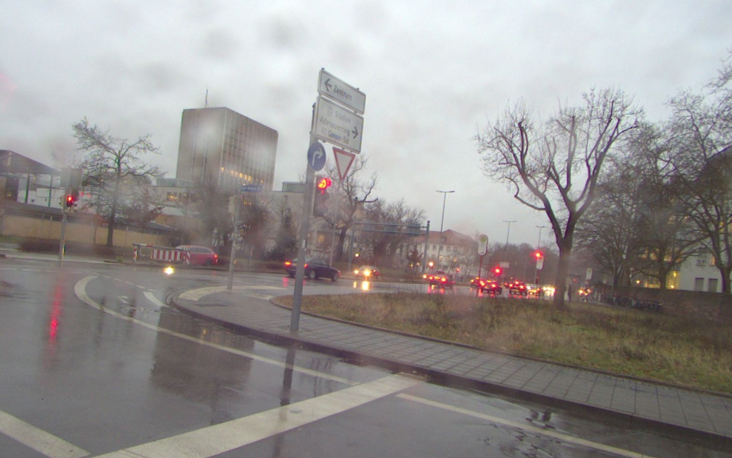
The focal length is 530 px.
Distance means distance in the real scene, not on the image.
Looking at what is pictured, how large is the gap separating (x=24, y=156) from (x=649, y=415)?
7824 centimetres

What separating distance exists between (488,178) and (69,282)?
19.5 m

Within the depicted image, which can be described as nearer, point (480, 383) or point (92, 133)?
point (480, 383)

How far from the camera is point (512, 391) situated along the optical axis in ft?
26.4

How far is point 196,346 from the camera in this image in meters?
8.37

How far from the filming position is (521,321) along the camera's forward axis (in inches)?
602

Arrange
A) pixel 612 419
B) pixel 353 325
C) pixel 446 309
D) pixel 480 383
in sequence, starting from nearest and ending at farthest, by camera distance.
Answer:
pixel 612 419
pixel 480 383
pixel 353 325
pixel 446 309

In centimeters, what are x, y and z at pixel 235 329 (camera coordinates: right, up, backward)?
(-274, -202, -1076)

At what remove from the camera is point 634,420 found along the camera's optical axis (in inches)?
288

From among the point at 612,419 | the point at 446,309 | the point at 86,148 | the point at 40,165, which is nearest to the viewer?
the point at 612,419

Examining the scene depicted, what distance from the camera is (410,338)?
1160cm

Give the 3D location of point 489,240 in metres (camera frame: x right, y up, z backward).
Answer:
(7.06, -0.70, -31.44)

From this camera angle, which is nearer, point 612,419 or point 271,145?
point 612,419

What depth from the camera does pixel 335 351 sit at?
372 inches

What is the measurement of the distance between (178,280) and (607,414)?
27.2 metres

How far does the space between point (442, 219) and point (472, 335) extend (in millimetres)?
62372

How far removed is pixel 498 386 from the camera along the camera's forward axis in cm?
811

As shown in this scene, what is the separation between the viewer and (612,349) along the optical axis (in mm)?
12115

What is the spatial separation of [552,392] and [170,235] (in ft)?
229

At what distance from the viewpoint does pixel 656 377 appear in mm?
9946

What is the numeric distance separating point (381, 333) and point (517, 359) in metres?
2.90

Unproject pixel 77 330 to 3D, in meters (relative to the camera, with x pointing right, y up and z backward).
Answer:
(-4.74, -1.60, -8.22)

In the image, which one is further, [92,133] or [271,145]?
[92,133]
